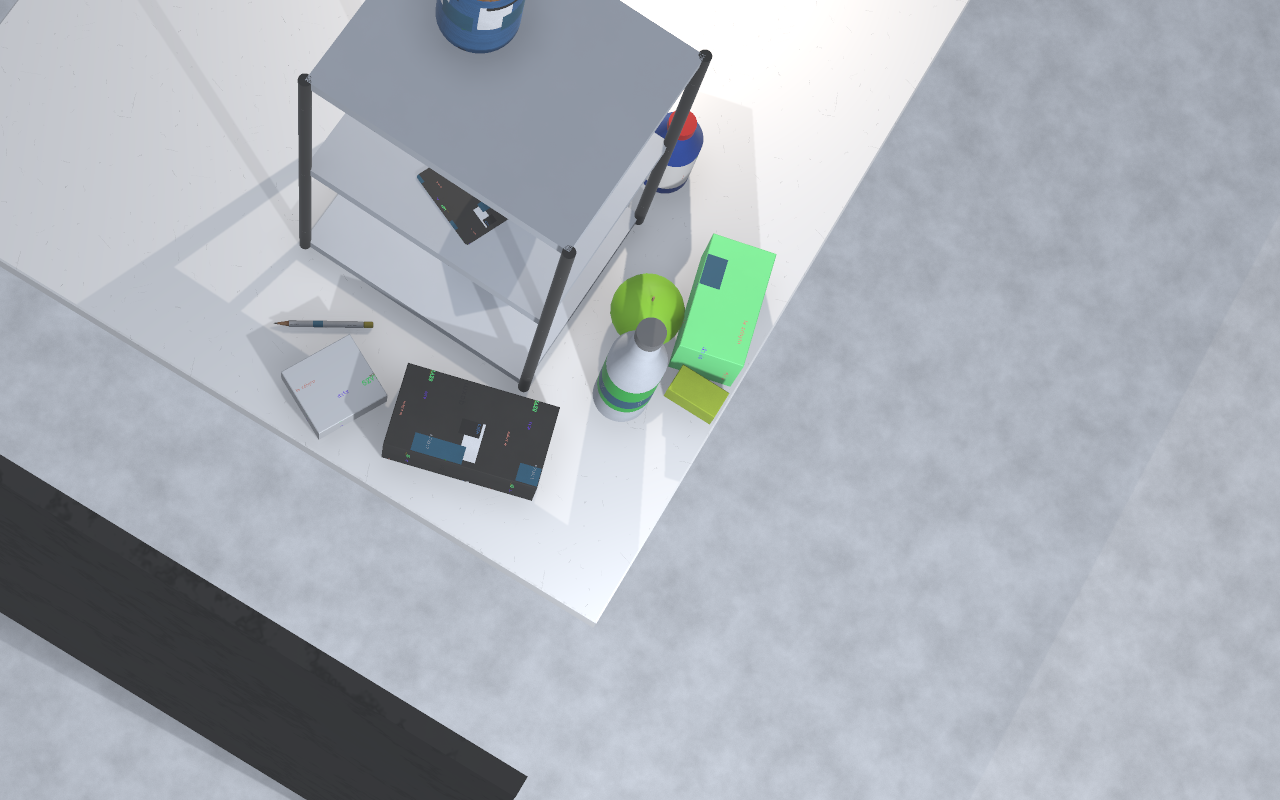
checking depth order, the box near (334, 386) or point (371, 73) nearer the camera? Tell me briefly. -> Comparing the box near (334, 386) with point (371, 73), the nearer to the camera is point (371, 73).
what is the distance from camera to point (1169, 705) minus the distance to point (25, 42)
Round it. Tell me briefly. -> Point (1169, 705) sits deeper in the scene than point (25, 42), by 0.8 m.
Estimate depth: the bottle near (632, 371). Round it. Tell me briefly. -> The bottle near (632, 371) lies at roughly 2.3 m from the camera.
